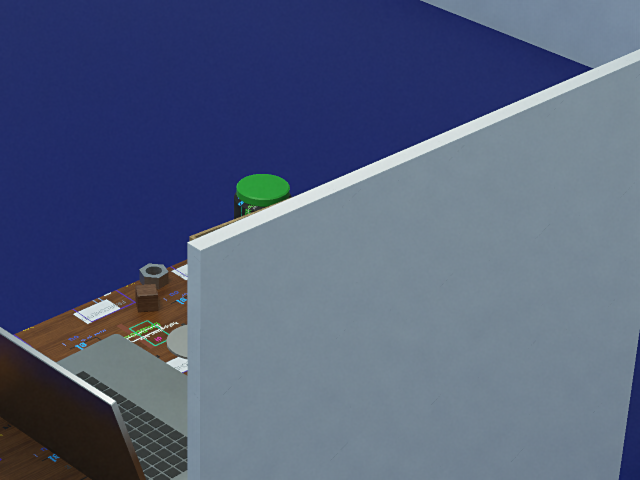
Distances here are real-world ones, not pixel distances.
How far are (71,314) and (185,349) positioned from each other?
193mm

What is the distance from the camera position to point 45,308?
4.248 metres

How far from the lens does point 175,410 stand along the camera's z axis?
2572 mm

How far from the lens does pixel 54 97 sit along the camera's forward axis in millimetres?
5158

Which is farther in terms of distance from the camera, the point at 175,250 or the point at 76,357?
the point at 175,250

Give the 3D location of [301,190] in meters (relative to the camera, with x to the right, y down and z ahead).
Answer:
(-0.046, -0.123, 4.756)

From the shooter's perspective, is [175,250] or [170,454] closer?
[170,454]

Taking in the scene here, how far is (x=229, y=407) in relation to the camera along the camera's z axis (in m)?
2.023

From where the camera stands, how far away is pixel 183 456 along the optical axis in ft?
8.145

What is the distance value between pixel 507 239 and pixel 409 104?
294.9 centimetres

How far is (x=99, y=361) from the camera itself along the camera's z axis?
2.667 meters

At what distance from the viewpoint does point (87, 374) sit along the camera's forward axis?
2.636 metres

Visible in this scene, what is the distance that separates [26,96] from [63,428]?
285.8cm

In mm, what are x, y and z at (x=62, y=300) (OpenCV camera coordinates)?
(-576, 135, 4279)

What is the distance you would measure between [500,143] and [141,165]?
107.91 inches

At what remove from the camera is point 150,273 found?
2.880 m

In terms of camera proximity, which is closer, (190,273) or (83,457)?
(190,273)
